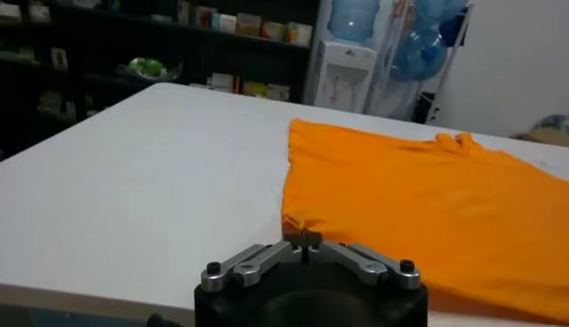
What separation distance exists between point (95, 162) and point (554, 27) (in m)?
2.64

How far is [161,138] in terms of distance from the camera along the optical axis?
0.47 metres

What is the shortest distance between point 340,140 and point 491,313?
1.186 feet

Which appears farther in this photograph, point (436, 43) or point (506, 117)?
point (506, 117)

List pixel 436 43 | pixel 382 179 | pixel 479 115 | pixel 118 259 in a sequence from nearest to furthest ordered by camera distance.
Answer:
pixel 118 259 → pixel 382 179 → pixel 436 43 → pixel 479 115

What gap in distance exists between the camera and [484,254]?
1.066ft

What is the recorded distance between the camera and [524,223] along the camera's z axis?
0.40 m

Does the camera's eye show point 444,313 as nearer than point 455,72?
Yes

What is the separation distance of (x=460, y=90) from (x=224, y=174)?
220.3 centimetres

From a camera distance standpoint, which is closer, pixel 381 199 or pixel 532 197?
pixel 381 199

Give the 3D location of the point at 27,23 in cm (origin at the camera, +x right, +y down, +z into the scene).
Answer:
(-118.3, -64.8, 131.9)

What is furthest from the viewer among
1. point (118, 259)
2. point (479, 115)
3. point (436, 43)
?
point (479, 115)

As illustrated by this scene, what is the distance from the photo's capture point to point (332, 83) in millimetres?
1701

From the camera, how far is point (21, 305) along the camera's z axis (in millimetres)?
226

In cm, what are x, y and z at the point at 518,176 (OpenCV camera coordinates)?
(43.3, 1.9, 54.1)

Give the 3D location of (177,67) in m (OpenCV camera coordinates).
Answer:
(-0.741, -0.662, 1.962)

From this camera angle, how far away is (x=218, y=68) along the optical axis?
2.00 metres

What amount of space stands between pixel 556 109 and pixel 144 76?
2.86 m

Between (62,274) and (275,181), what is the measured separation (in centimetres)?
24.8

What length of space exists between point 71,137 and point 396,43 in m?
1.69

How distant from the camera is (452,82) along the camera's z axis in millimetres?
2048

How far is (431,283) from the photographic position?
255mm

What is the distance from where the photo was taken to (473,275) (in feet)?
0.95
